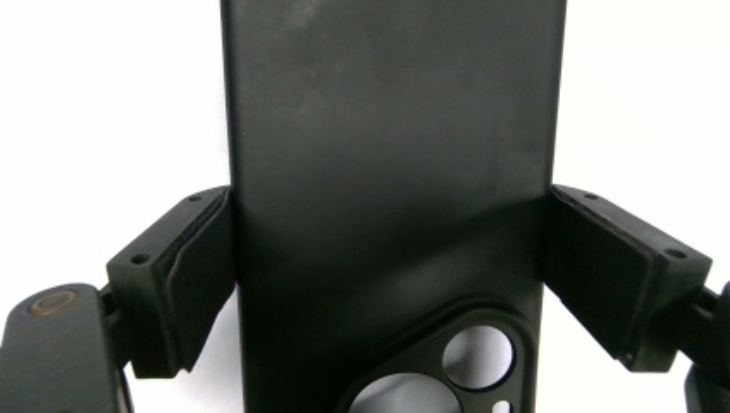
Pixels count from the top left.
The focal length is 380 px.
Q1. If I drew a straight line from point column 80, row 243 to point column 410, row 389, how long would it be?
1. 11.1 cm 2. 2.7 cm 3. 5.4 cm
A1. 1

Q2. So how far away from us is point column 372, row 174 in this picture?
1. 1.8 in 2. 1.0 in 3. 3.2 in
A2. 3

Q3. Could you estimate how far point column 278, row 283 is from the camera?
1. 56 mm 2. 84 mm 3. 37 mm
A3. 2

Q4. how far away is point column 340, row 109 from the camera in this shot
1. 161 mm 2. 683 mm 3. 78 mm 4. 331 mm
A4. 3

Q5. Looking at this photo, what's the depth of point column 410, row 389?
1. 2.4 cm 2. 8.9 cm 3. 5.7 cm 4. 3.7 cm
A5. 2

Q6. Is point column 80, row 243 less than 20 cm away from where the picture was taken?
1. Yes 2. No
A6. 1

